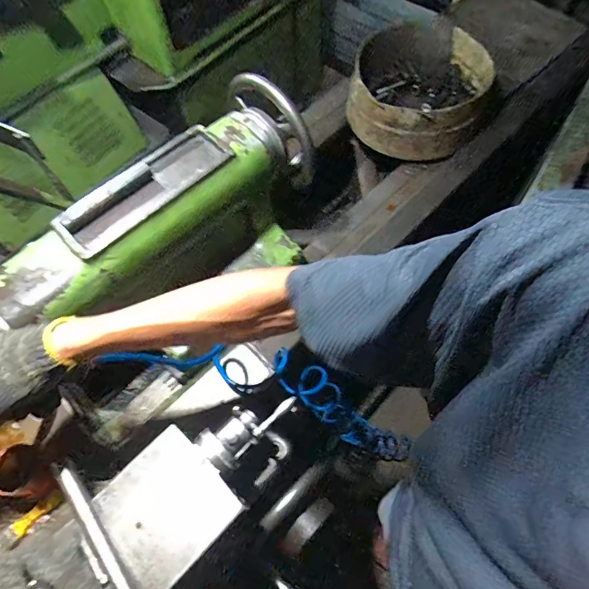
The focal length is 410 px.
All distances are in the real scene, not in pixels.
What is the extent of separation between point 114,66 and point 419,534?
1722 mm

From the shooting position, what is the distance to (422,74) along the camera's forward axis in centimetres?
97.4

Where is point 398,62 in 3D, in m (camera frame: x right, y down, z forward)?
(0.233, -0.518, 0.922)

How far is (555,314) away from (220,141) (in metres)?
0.510

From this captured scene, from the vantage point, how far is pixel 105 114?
1517 millimetres

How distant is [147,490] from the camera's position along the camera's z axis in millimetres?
499

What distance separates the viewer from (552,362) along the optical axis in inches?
8.35

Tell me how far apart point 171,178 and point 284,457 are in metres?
0.437

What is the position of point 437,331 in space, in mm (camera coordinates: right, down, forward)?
(100, 26, 289)

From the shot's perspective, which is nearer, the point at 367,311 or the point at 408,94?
the point at 367,311

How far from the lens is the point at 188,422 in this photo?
2.178ft

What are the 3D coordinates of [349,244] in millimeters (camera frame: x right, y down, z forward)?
(126, -113, 937)

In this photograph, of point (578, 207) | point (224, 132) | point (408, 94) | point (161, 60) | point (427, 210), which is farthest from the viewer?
point (161, 60)

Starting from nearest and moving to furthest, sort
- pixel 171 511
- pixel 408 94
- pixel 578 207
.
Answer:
pixel 578 207
pixel 171 511
pixel 408 94

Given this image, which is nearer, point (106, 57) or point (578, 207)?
point (578, 207)

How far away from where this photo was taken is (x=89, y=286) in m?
0.520

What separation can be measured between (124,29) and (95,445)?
1391mm

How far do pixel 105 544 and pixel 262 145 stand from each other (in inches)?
21.48

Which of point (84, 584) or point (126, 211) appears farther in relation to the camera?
point (126, 211)

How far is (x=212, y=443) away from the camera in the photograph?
51.1 cm

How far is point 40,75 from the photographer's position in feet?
4.276

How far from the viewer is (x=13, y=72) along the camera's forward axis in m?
1.256

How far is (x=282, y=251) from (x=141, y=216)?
26.7 centimetres
